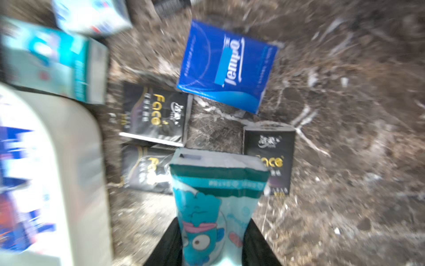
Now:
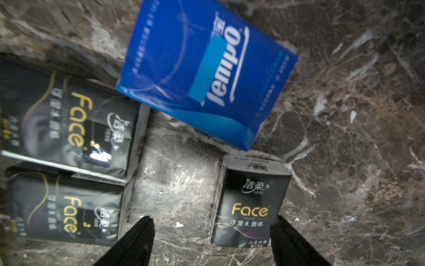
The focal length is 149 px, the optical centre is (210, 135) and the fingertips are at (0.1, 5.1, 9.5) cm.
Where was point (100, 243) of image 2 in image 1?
[168, 193]
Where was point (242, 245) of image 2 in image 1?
[267, 192]
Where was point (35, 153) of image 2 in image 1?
[136, 132]
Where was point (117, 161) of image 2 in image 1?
[177, 131]
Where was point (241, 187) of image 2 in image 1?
[257, 143]
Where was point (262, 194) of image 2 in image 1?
[275, 148]
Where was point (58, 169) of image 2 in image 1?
[146, 142]
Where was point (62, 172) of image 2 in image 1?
[148, 143]
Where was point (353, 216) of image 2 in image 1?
[376, 173]
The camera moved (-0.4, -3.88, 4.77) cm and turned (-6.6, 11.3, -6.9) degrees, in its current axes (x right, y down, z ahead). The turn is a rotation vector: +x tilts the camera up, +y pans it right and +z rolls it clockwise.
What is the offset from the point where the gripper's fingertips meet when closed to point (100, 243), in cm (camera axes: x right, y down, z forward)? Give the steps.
Match in image 1: (168, 193)
Lens distortion: small
With the camera's turn undone = (168, 193) rotated by (6.6, -11.3, 6.9) degrees = (130, 170)
Disparity in y = 170 - 243 = -73 px
Pixels from centre = 170 - 135 = 35 px
Depth = (focal length × move down - pixels from centre × move ahead) / disparity = (149 × (-3.88) - 35 × 4.77) / (-73) = (-578.12 - 166.95) / (-73) = -745.07 / (-73) = 10.2 cm
Right of the camera ≈ -7.5 cm
Down from the camera ≈ 6.9 cm
From the fingertips = (right, down, depth) - fingertips = (-7.5, 6.9, 10.2) - (0.1, 5.1, 9.5) = (-7.6, 1.8, 0.7) cm
Between the fingers? no
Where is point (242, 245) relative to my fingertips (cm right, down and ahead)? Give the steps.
Match in image 1: (267, 192)
Lens distortion: small
With the camera's turn undone = (267, 192) rotated by (6.6, -11.3, 6.9) degrees = (228, 175)
Disparity in y = 175 - 245 = -70 px
Pixels from centre = 175 - 135 = 40 px
Depth = (focal length × move down - pixels from centre × move ahead) / disparity = (149 × (-3.88) - 40 × 4.77) / (-70) = (-578.12 - 190.8) / (-70) = -768.92 / (-70) = 11.0 cm
Right of the camera ≈ 2.4 cm
Down from the camera ≈ 7.5 cm
From the fingertips = (right, down, depth) - fingertips = (2.4, 7.5, 11.0) - (0.1, 5.1, 9.5) = (2.3, 2.4, 1.5) cm
Between the fingers? no
